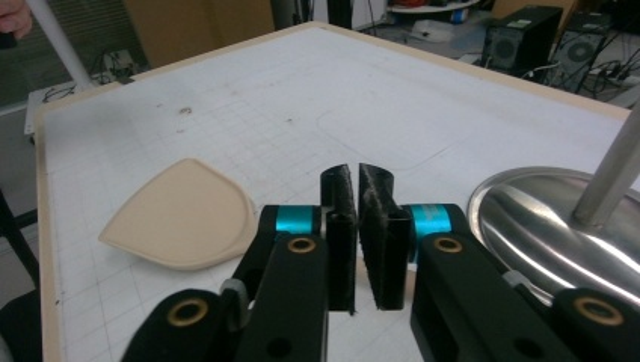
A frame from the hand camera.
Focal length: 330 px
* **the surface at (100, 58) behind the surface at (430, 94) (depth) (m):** 1.667
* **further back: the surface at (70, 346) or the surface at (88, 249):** surface at (88, 249)
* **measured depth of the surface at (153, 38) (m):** 1.697
